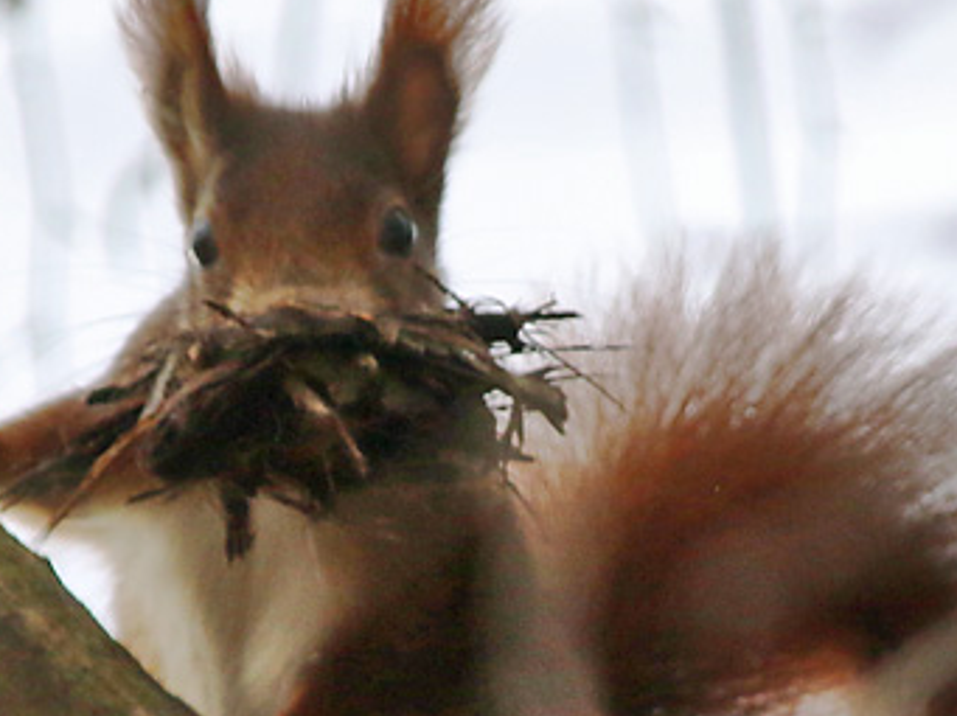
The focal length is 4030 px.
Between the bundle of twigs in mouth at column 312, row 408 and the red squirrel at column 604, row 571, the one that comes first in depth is the bundle of twigs in mouth.
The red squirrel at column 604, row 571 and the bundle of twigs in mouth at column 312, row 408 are 5.3 inches apart.
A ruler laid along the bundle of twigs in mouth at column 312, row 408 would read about 3.4 inches.
